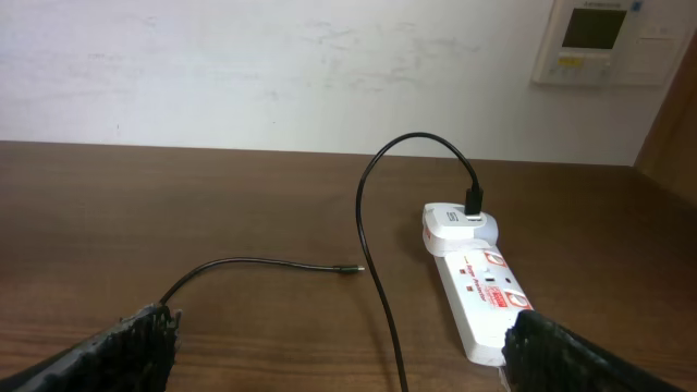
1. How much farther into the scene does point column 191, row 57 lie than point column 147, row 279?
Approx. 207 millimeters.
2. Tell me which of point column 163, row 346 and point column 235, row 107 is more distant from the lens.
Point column 235, row 107.
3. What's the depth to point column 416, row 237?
Approx. 422 millimeters.
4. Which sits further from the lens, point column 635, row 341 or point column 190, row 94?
Point column 190, row 94.
